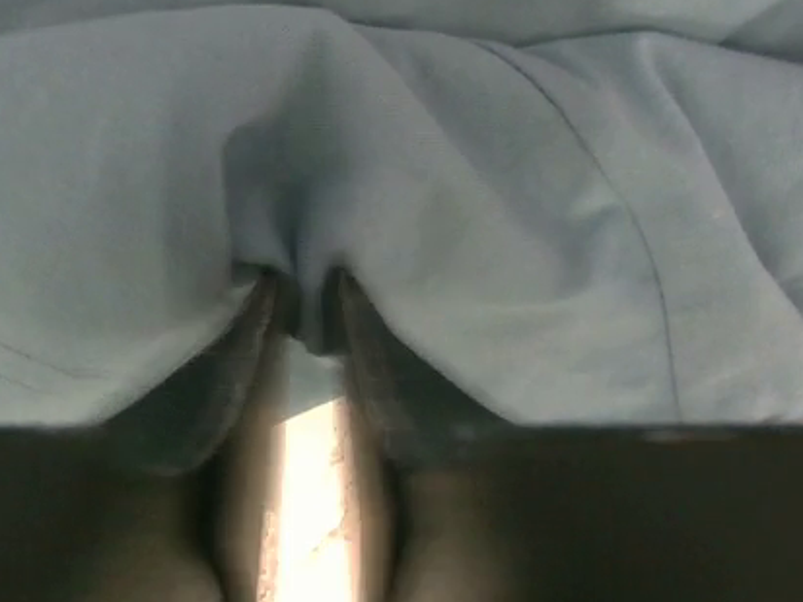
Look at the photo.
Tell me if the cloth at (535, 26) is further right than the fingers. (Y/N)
Y
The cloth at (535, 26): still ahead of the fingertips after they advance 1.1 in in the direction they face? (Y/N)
Y
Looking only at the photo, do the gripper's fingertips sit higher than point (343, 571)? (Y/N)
Y
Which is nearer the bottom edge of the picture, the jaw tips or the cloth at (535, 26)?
the jaw tips
